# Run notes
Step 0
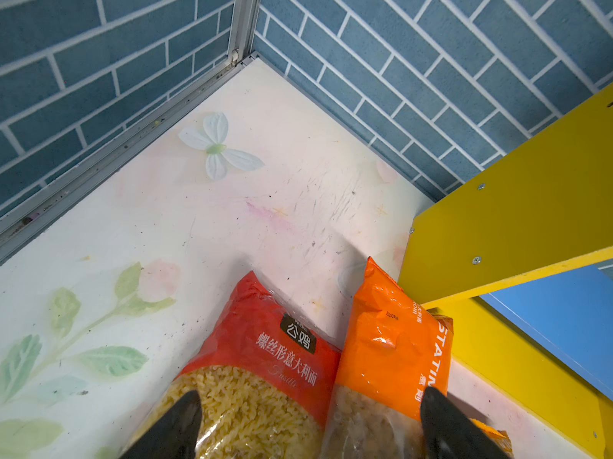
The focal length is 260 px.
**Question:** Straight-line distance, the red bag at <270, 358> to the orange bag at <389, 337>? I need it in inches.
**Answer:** 5.3 inches

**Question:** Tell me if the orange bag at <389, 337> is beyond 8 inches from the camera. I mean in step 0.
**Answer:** yes

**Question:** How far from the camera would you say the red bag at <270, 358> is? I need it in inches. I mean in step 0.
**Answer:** 9.5 inches

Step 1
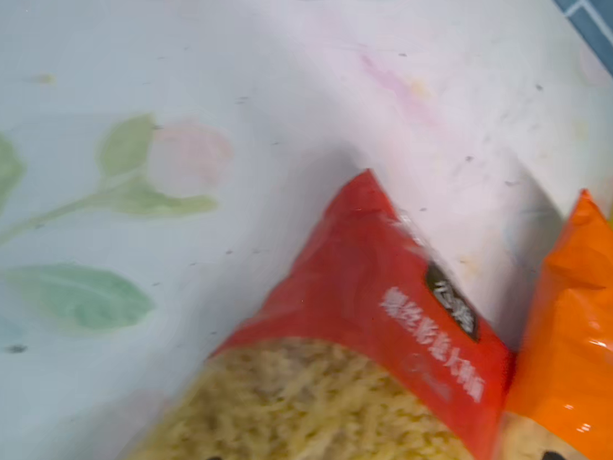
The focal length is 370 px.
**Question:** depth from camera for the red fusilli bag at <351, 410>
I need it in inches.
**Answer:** 6.1 inches

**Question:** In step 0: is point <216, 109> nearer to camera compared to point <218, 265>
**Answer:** no

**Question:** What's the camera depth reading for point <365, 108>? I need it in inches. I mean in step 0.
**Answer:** 20.6 inches

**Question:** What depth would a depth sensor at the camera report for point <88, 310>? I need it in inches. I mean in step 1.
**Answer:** 7.5 inches

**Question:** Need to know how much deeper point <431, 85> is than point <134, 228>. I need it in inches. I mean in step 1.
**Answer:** 3.5 inches

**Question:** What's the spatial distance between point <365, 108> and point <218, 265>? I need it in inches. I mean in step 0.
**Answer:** 15.9 inches

